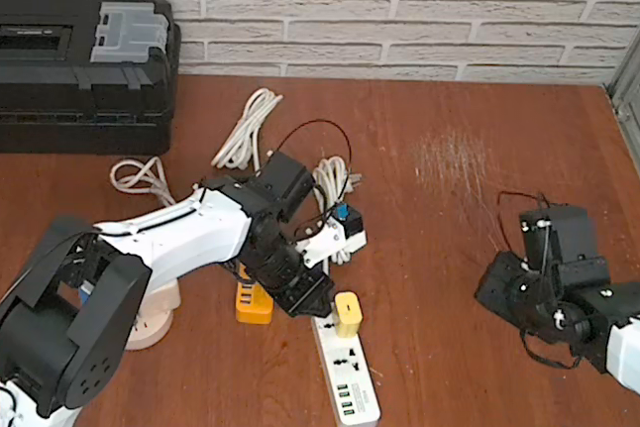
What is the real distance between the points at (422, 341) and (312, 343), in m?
0.15
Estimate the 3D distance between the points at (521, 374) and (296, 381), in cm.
28.9
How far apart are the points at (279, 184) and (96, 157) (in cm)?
41.5
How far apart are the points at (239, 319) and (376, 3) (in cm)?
55.1
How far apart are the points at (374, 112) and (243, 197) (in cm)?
52.4
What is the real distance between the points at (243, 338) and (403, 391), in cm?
21.4
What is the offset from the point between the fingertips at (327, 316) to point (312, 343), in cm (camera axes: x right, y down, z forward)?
-1.8, 3.7, 0.8
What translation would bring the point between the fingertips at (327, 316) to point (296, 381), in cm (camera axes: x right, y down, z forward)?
-4.1, 7.9, -1.9
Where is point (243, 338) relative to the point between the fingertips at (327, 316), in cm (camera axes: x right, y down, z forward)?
-10.9, 3.3, 1.8
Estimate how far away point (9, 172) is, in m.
1.11
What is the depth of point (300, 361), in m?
0.93
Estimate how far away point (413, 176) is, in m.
1.11
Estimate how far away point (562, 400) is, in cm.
89.7
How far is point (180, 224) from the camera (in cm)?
64.4
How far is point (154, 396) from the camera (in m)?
0.90
